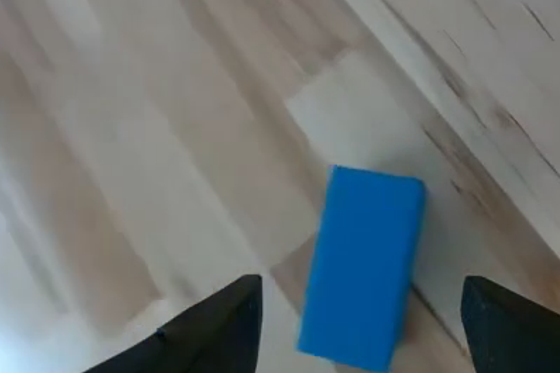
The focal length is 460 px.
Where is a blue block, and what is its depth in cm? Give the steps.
Position in the image: (360, 266)
Edges: (344, 364), (379, 171)
Span in the image = sqrt((379 - 344)**2 + (364 - 171)**2) = 196 px
Actual span ~ 6.0 cm
Depth = focal length * actual span / span in the image = 460 * 6.0 / 196 = 14.1 cm
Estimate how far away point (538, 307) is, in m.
0.09
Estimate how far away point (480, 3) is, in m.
0.16
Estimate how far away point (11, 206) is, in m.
0.21
